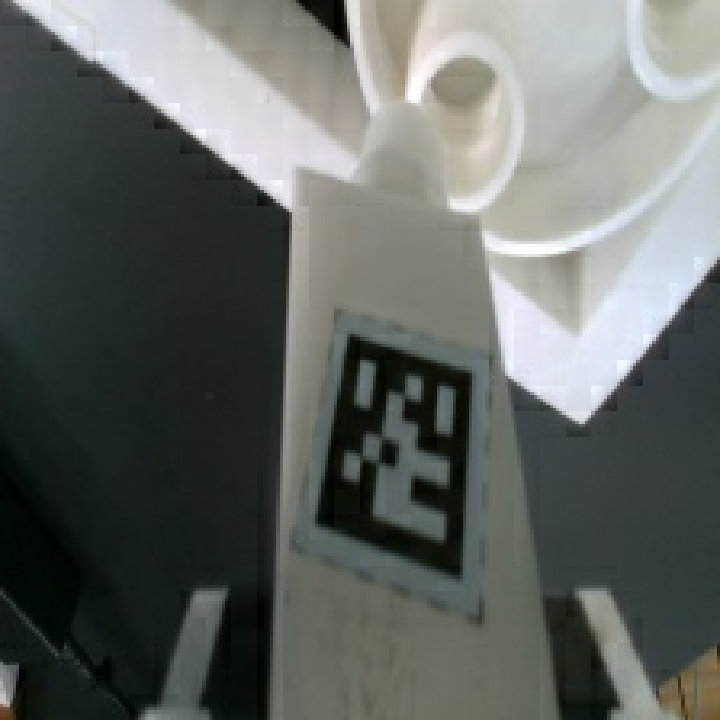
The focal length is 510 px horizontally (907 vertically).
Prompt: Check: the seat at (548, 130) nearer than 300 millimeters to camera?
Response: yes

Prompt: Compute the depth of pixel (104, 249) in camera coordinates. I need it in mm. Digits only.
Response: 214

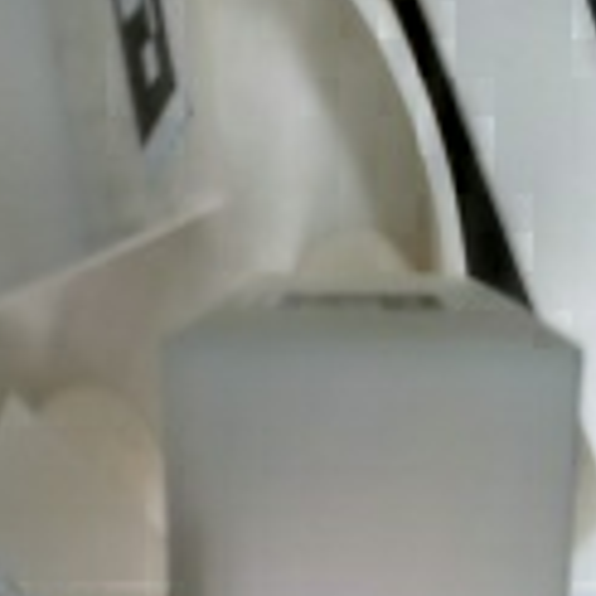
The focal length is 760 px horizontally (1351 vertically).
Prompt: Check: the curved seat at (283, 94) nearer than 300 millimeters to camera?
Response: yes

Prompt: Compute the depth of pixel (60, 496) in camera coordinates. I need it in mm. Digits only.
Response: 139

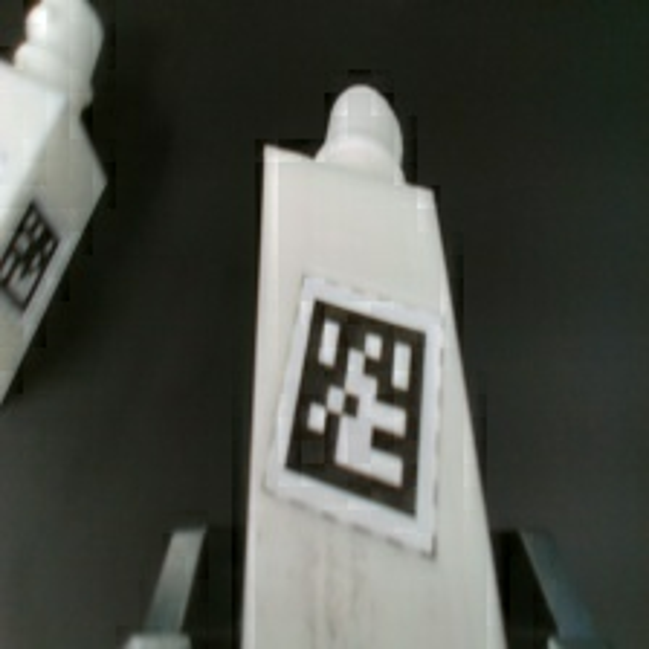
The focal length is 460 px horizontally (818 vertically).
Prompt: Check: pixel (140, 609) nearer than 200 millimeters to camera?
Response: yes

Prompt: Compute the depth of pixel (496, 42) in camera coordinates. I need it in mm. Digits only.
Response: 211

